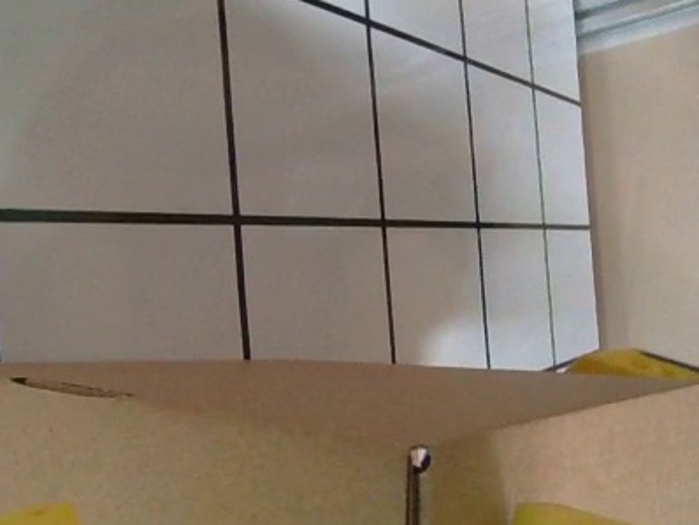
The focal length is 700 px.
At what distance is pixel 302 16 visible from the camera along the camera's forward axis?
30.9 cm

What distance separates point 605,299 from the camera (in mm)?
616

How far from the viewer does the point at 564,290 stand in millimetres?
531

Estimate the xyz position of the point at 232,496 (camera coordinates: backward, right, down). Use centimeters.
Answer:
(-9.5, -1.6, 3.3)

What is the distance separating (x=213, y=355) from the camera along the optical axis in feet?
0.83

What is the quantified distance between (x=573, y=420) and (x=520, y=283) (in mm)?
368

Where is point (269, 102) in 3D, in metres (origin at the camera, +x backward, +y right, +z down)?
(-0.288, -0.033, -0.066)

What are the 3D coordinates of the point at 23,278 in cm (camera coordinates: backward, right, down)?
(-19.6, -9.6, 0.5)

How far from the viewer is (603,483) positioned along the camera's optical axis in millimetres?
119

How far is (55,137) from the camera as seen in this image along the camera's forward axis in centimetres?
20.8

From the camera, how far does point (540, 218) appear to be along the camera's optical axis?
0.50 meters

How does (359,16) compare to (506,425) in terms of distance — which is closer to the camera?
(506,425)

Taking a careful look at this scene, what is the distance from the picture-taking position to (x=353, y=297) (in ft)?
1.06

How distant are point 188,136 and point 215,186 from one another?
21 mm

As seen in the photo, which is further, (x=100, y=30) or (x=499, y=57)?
(x=499, y=57)

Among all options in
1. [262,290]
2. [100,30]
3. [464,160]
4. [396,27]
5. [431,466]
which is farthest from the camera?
[464,160]

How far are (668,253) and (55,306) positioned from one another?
20.43 inches

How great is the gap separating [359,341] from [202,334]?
0.311 ft

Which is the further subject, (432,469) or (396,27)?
(396,27)

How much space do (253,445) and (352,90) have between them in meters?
0.26

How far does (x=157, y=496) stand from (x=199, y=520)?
0.034ft

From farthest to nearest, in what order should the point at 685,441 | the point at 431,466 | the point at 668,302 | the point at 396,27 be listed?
the point at 668,302 → the point at 396,27 → the point at 685,441 → the point at 431,466

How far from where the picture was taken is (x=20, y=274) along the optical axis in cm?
19.5
